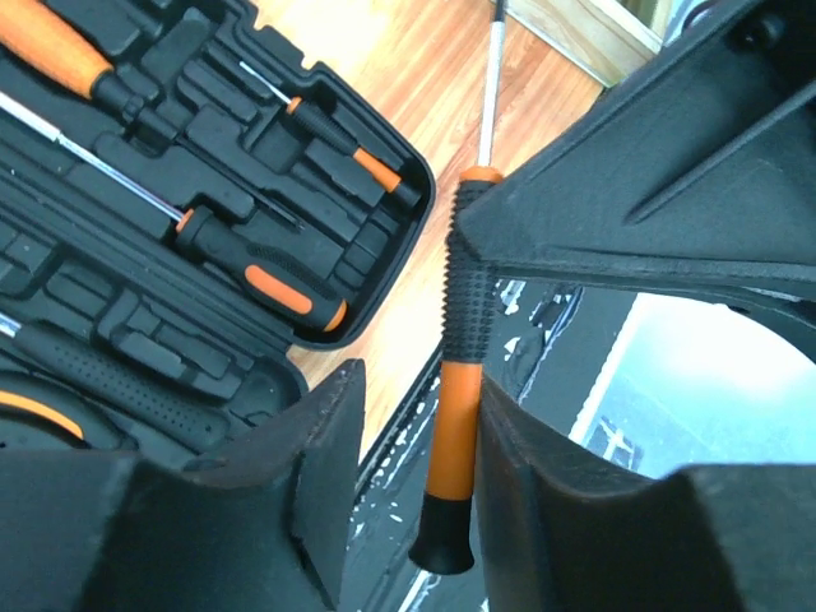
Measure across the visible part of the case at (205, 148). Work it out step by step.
Actual size ≈ 19.8 cm
Edges: (94, 351), (271, 29)
Size in pixels = √((271 - 94)² + (351 - 29)²) = 367 px
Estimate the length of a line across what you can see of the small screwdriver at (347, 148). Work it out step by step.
Actual size ≈ 12.7 cm
Edges: (244, 61), (414, 204)
Size in pixels = √((414 - 244)² + (204 - 61)²) = 222 px
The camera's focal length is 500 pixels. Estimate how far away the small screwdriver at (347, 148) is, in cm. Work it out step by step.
Depth = focal length × actual size / size in pixels = 500 × 12.7 / 222 = 28.6 cm
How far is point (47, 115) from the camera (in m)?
0.243
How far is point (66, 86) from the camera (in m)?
0.244
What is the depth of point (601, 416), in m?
0.395
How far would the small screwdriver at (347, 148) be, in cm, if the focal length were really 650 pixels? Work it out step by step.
Depth = focal length × actual size / size in pixels = 650 × 12.7 / 222 = 37.2 cm
